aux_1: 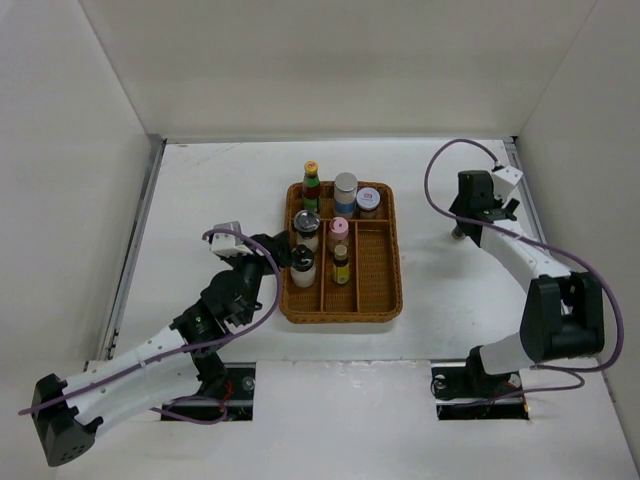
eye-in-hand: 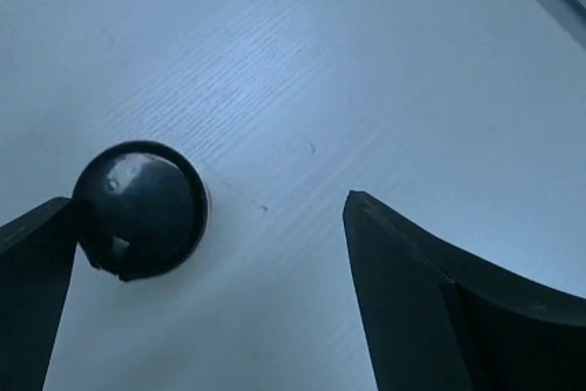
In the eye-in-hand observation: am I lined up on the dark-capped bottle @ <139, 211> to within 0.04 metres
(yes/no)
Yes.
